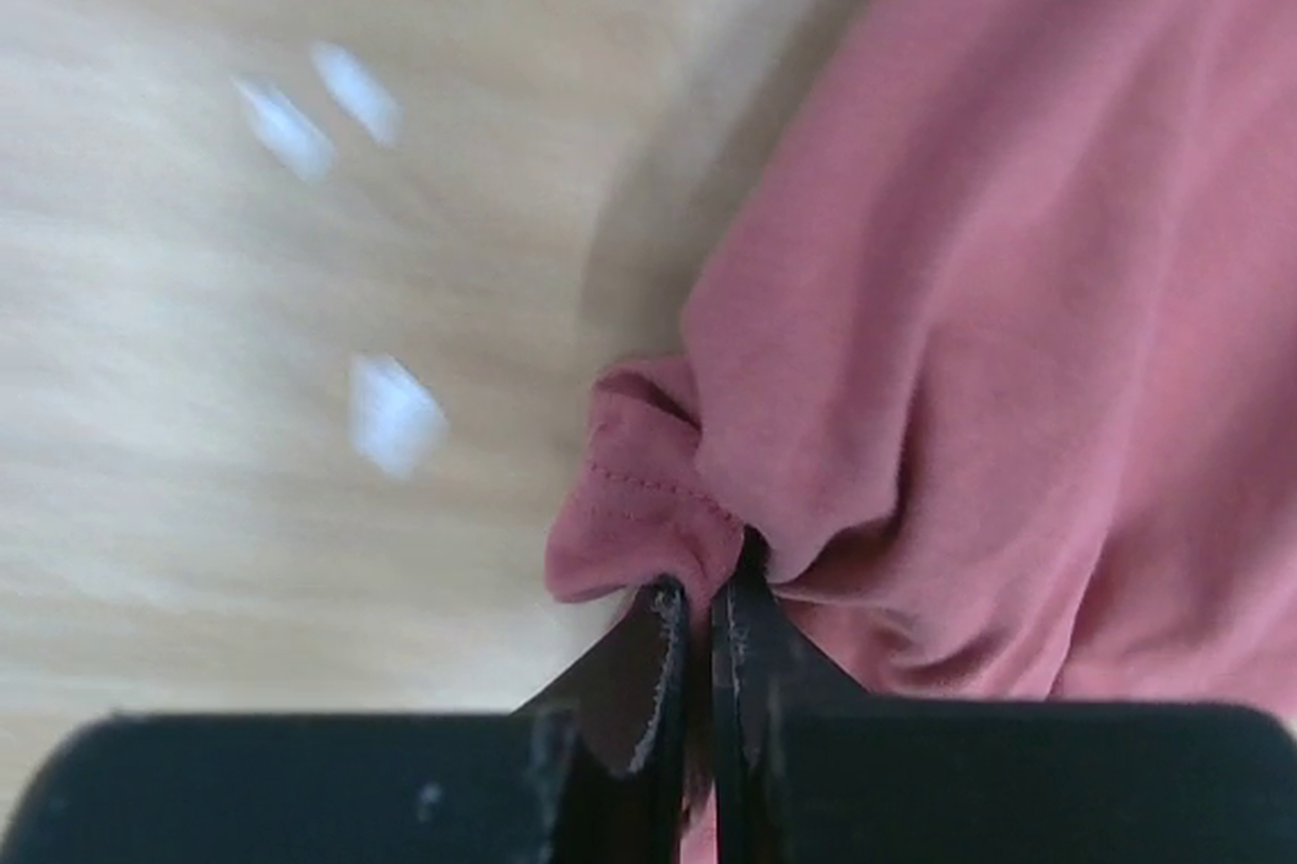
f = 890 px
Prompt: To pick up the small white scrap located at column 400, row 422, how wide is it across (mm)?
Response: About 14 millimeters across.

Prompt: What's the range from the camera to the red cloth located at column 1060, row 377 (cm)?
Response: Around 13.7 centimeters.

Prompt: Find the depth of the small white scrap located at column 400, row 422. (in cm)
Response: It's roughly 13.2 centimeters from the lens.

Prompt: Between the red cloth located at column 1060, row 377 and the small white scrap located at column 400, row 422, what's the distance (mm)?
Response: Close to 101 millimeters.

